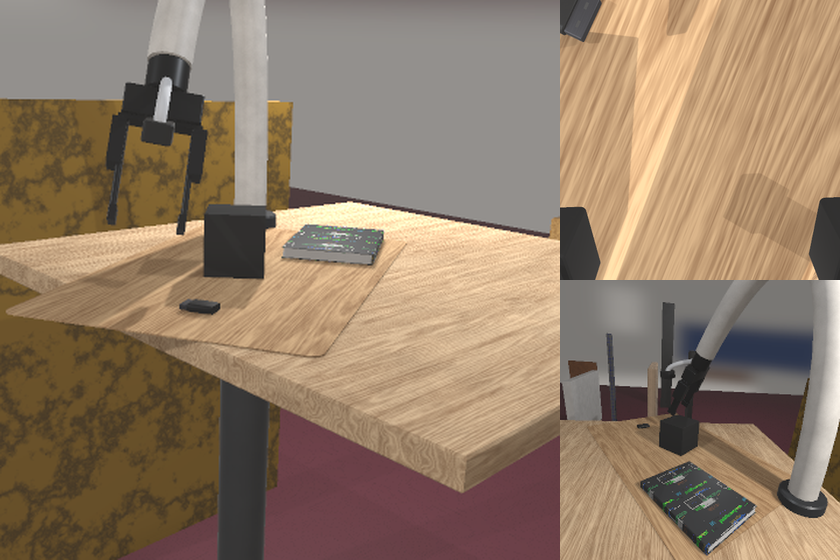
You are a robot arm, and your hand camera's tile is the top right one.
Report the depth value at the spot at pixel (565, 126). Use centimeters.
About 16.1 centimeters
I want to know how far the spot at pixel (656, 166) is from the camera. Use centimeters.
About 16.7 centimeters
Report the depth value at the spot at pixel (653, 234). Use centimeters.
About 16.8 centimeters
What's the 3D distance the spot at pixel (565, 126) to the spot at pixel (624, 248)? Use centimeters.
About 7.1 centimeters
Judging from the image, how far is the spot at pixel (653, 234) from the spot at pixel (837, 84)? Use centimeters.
About 13.4 centimeters
